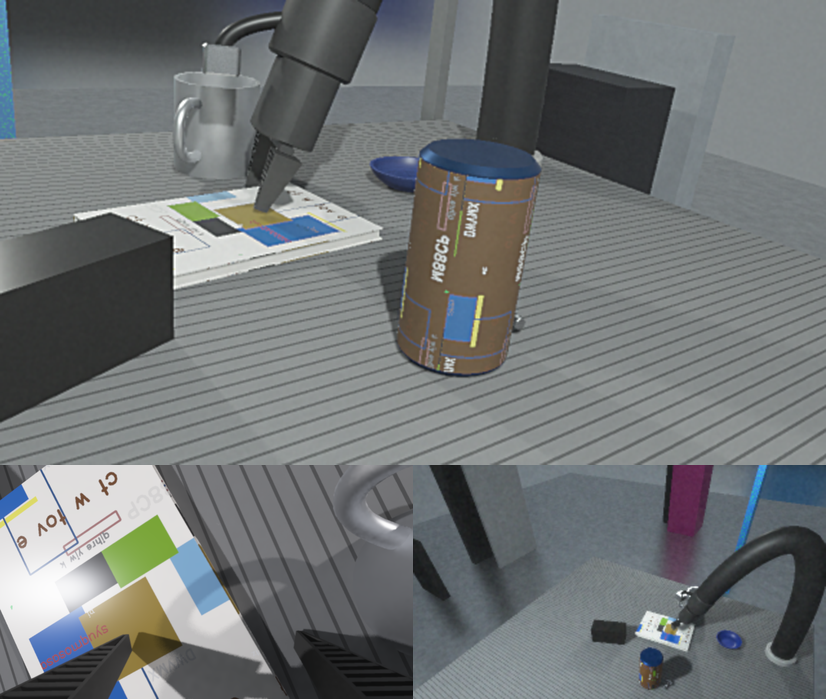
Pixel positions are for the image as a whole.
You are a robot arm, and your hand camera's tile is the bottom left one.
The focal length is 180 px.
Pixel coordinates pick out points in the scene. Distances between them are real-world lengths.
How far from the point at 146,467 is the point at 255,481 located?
6.3 cm

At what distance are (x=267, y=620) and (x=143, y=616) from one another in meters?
0.07

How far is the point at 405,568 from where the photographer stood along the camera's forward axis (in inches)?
2.63

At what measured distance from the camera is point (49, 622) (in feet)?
0.36

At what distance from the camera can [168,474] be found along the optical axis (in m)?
0.11

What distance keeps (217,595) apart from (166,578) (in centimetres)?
3.0

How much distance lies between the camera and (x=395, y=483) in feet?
0.31

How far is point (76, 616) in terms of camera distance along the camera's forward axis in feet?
0.35

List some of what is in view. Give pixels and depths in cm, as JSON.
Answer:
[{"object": "book", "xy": [120, 580], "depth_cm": 10.4}]

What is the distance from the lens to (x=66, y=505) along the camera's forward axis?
0.11 metres

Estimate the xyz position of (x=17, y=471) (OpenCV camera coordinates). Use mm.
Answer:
(-134, -78, 127)

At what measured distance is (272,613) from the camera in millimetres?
101

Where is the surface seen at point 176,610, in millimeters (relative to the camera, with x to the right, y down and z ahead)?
(-17, 15, 99)

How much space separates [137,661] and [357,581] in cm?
12.5

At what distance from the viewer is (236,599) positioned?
0.342ft
